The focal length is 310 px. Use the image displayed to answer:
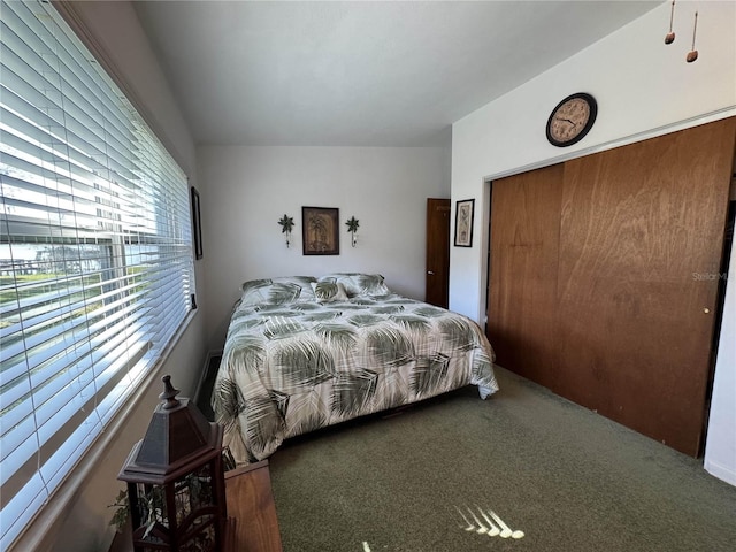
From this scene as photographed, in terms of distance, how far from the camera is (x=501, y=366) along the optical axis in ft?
10.6

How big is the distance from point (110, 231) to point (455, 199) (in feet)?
10.4

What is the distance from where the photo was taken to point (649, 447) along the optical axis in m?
1.95

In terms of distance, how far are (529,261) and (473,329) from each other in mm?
896

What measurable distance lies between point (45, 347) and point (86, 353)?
0.60 feet

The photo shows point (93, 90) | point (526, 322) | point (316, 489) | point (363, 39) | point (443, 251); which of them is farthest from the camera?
point (443, 251)

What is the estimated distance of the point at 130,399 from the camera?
1.19 metres

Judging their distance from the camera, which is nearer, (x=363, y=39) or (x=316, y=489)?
(x=316, y=489)

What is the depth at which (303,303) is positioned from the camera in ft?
10.5

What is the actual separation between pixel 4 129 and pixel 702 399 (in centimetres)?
311

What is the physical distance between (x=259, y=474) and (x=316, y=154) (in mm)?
3755

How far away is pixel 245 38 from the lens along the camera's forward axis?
1.94 m

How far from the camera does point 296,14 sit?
5.79ft

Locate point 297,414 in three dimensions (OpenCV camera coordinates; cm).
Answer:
(-44, 87, 195)

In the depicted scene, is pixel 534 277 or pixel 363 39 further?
pixel 534 277

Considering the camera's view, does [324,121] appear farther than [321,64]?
Yes

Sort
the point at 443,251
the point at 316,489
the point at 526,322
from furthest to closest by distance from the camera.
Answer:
the point at 443,251, the point at 526,322, the point at 316,489

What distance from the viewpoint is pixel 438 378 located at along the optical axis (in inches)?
94.1

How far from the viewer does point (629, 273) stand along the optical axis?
6.86ft

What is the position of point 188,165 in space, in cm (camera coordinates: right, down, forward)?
(-170, -105, 295)

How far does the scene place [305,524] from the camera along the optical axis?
1.46 m

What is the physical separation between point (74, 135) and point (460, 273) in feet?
10.7

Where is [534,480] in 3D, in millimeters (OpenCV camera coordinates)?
(903, 1110, 1695)
